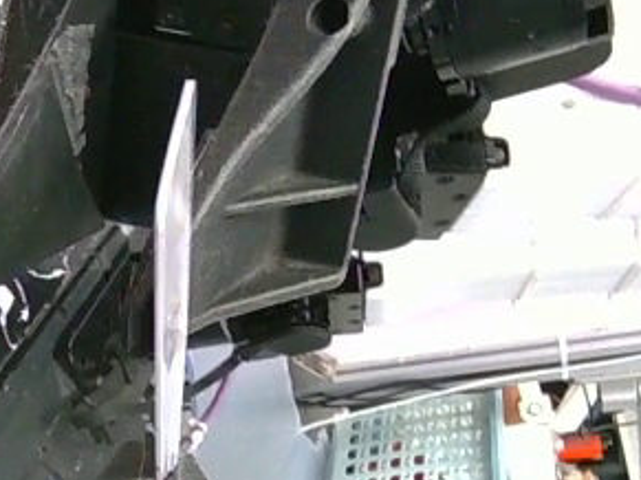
Please determine whether point 536,216 is closer to the camera than point 133,278. -> yes
Point 318,454 or point 168,38: which one is farther away from the camera? -> point 318,454
Tell me how far into the scene point 276,287 sits, measured from the camera. -> 8.1 inches
Give me the range from the camera to point 382,353. -> 32.4 inches
What's the distance to point 421,393 from the camera position? -> 32.5 inches
